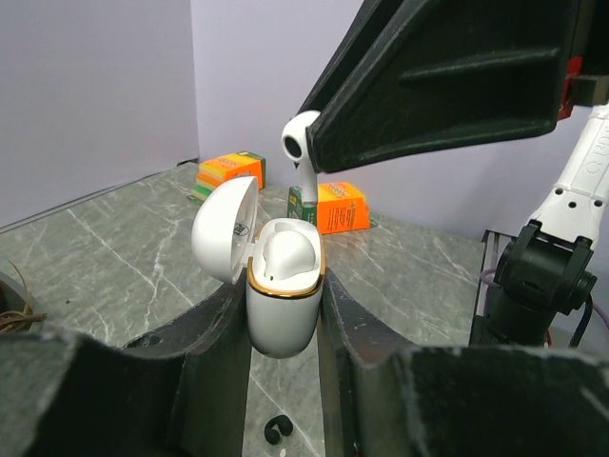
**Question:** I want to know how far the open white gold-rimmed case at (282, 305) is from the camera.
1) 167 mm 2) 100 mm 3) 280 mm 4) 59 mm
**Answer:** 2)

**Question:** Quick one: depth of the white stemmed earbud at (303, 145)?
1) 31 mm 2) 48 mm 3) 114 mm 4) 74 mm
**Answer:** 3)

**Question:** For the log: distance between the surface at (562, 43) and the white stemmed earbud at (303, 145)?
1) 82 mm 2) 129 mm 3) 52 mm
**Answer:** 1)

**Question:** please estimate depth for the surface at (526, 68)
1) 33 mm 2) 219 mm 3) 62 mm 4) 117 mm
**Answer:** 4)

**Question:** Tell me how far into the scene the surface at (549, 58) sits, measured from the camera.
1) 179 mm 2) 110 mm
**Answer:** 2)

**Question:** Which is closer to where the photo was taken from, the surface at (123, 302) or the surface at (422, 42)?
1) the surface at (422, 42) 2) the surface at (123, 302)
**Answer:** 1)

